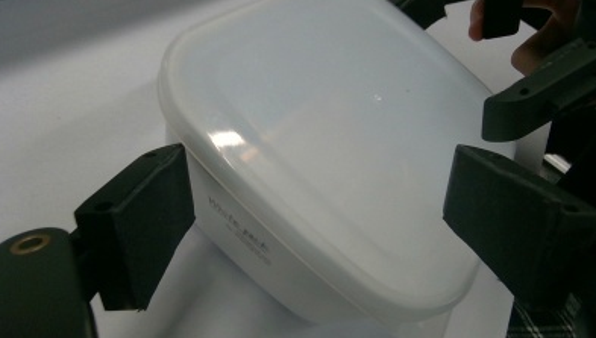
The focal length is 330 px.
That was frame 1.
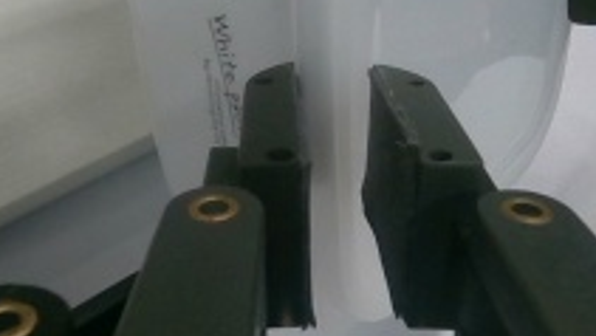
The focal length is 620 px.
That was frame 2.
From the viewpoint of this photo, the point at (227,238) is 7.0 cm away.
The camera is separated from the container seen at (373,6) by 11.5 cm.
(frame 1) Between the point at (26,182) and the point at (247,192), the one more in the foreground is the point at (247,192).
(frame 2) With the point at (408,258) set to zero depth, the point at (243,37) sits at 4.4 cm.
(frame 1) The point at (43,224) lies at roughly 12.1 cm from the camera.
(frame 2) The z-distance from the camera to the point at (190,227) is 7.2 cm.
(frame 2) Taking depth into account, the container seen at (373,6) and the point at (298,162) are 4.7 cm apart.
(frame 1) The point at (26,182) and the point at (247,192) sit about 9.7 cm from each other.
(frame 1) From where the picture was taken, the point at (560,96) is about 12.4 cm away.
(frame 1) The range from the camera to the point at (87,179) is 13.5 cm.
